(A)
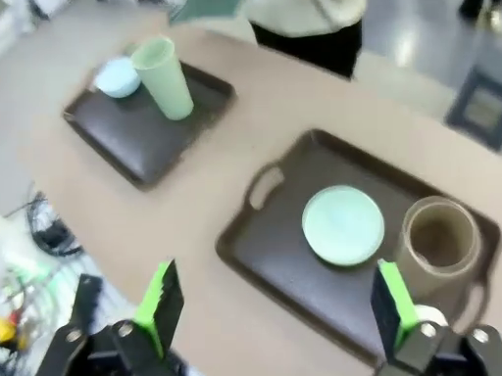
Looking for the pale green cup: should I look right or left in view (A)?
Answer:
Left
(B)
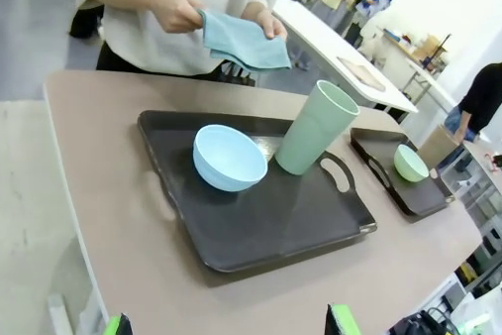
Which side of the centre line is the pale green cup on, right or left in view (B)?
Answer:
Right
